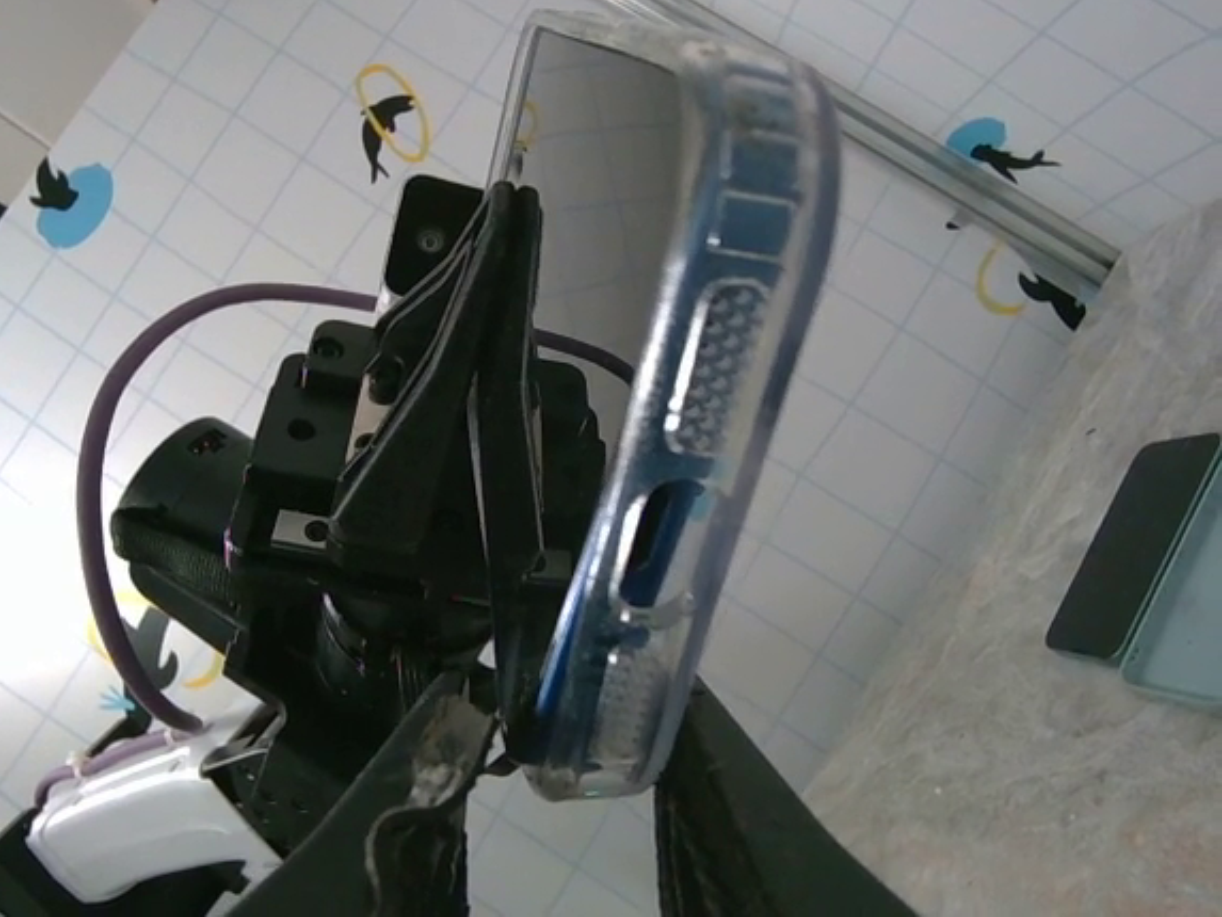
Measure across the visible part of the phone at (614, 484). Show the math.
True size ≈ 7.2 cm
Edges: (563, 796), (691, 30)
Size in pixels = √((691 − 563)² + (796 − 30)²) = 777 px
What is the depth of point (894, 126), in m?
0.805
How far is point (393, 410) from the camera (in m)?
0.177
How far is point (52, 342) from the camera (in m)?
0.820
